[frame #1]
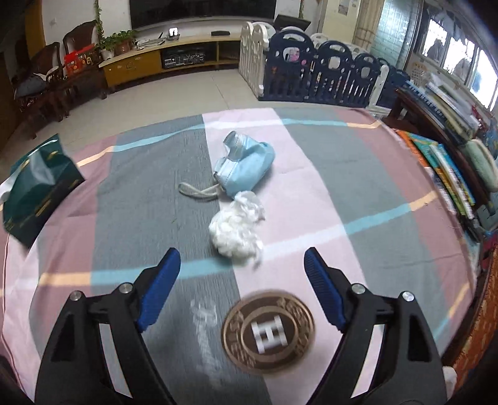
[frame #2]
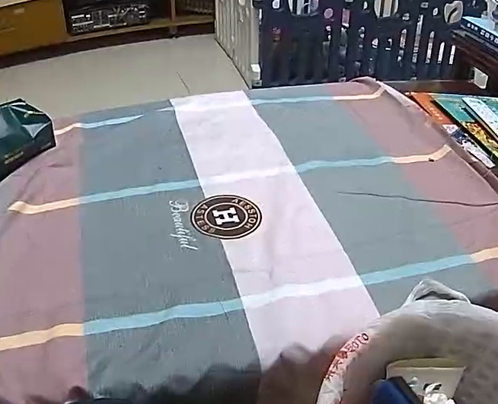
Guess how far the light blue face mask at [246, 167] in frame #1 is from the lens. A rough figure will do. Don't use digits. twenty centimetres
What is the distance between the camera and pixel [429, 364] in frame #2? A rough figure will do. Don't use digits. forty-six centimetres
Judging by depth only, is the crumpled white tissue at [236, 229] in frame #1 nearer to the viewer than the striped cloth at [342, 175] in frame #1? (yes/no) yes
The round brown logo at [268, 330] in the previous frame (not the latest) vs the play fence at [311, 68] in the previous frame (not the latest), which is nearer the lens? the round brown logo
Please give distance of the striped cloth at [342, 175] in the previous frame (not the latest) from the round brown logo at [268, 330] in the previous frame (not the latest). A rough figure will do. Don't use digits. twenty-two centimetres
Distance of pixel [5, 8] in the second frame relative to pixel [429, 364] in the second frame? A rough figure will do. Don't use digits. two hundred forty-four centimetres
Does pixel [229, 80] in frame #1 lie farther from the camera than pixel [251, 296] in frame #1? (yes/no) yes
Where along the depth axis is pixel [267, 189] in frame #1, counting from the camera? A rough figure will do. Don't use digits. twenty-two centimetres
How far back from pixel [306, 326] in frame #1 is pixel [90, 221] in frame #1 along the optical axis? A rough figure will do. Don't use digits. four centimetres
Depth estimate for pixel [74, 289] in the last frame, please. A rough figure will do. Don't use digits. forty-five centimetres
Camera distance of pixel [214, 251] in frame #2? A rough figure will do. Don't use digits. fifty-one centimetres
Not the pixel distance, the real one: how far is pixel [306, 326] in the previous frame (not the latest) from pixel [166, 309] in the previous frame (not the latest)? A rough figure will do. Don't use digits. thirteen centimetres
